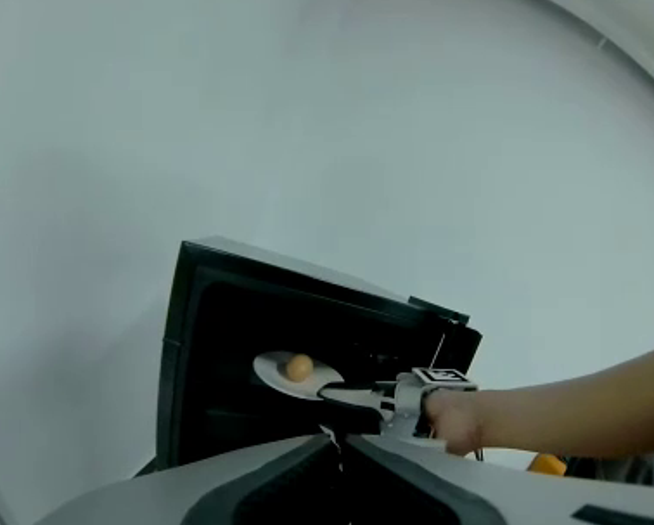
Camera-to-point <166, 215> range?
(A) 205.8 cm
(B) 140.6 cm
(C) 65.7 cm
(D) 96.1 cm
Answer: (C) 65.7 cm
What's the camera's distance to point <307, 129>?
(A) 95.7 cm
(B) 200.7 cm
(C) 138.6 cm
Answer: (A) 95.7 cm
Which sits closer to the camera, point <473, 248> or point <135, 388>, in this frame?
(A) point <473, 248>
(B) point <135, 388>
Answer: (B) point <135, 388>
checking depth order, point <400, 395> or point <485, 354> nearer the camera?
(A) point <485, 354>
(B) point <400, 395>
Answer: (B) point <400, 395>
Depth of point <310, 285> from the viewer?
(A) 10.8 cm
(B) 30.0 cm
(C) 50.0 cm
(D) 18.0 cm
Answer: (B) 30.0 cm
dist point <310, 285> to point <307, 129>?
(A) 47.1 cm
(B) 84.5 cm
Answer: (B) 84.5 cm
